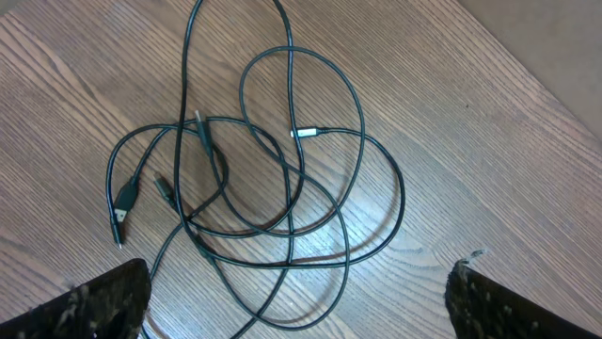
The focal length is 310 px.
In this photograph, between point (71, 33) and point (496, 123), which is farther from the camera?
point (496, 123)

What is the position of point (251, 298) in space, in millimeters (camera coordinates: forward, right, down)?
(331, -55, 139)

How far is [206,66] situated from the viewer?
1.115ft

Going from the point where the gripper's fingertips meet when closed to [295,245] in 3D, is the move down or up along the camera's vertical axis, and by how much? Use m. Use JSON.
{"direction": "down", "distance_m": 0.049}

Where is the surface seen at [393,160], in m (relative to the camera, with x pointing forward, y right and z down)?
(0.353, 0.106, -0.011)

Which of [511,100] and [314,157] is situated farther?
[511,100]

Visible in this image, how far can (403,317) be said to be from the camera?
347mm

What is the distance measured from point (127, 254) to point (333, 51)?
12.57 inches

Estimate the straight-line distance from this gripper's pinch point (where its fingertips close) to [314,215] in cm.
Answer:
24.8

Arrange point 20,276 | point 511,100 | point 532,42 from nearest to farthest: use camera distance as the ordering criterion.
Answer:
1. point 20,276
2. point 532,42
3. point 511,100

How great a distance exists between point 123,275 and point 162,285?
0.910 ft

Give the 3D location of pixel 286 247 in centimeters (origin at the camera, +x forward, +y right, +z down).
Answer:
(33.7, -1.7, 8.4)

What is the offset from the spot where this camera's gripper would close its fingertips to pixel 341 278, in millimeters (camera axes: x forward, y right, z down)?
(246, 45, 87)

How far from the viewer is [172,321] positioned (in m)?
0.32

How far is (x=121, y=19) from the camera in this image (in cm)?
33.4

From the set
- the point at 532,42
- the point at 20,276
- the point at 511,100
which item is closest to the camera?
the point at 20,276

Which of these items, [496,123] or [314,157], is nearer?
[314,157]

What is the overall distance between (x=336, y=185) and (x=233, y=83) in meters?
0.16

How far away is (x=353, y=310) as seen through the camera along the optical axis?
341 millimetres

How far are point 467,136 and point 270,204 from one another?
0.813 ft

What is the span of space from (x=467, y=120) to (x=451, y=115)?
0.02 metres

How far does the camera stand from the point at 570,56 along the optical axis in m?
0.33

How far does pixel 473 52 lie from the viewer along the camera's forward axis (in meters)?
0.37

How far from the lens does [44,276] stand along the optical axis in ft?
1.02

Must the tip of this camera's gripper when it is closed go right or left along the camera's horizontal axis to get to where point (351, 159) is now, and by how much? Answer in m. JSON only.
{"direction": "right", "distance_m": 0.057}

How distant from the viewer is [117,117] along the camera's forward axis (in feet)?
1.07

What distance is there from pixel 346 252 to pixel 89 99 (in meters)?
0.32
